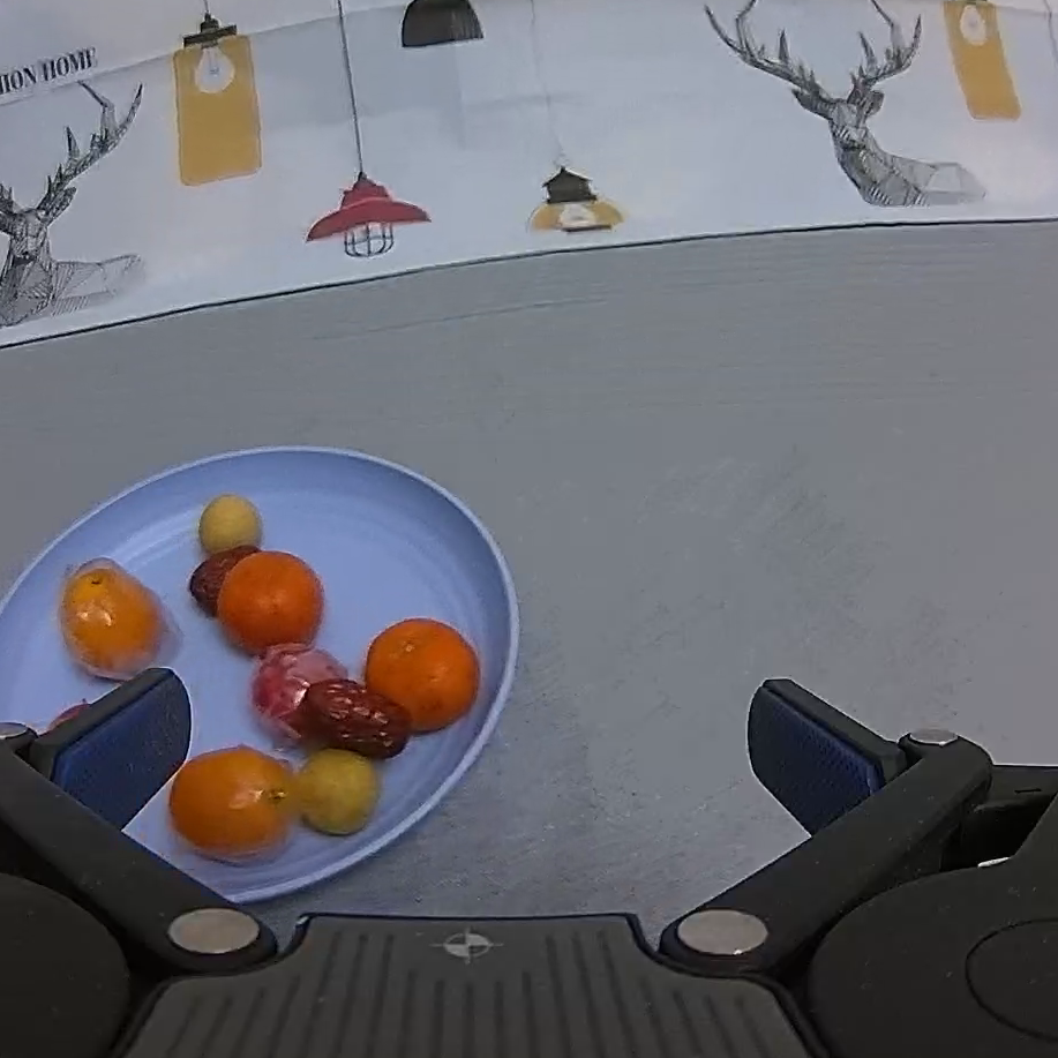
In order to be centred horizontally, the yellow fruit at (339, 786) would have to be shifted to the right.
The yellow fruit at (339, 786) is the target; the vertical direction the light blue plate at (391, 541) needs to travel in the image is down.
